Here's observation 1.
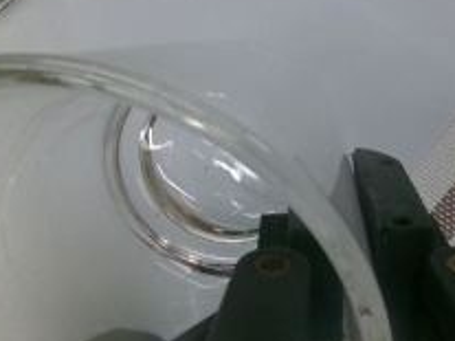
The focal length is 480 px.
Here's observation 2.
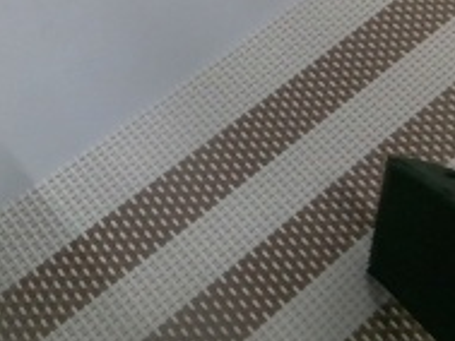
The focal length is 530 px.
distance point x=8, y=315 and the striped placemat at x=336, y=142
0.076 metres
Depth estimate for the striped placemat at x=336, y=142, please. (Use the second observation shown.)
0.118 metres
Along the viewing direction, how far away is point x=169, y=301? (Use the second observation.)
0.101 metres
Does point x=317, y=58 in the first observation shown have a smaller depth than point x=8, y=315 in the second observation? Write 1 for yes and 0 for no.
0
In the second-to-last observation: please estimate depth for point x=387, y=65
0.190 metres
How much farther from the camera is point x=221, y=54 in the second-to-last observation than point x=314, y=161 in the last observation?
0.101 metres
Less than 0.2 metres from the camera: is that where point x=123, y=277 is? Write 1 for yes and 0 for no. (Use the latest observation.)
1
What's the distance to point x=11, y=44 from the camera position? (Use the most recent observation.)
0.113 metres
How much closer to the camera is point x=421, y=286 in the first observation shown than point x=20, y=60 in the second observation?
0.041 metres
